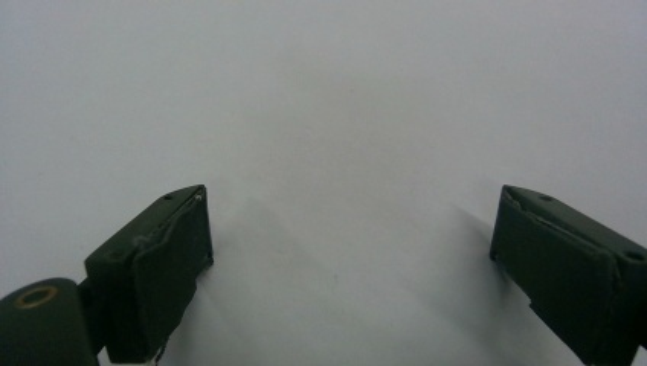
The spot at pixel [304, 293] appears at a camera distance of 9.8 centimetres.
Looking at the spot at pixel [460, 189] and the spot at pixel [211, 69], what sits nearer the lens is the spot at pixel [460, 189].
The spot at pixel [302, 328] sits 9.4 centimetres from the camera.
Seen from the camera, the spot at pixel [278, 153] lies at a depth of 12.0 centimetres.
The depth of the spot at pixel [290, 96] is 13.2 centimetres.
By my estimate, the spot at pixel [142, 93] is 13.3 centimetres from the camera.
The real-world distance between the spot at pixel [278, 153] and the spot at pixel [460, 189] is approximately 6.5 centimetres.
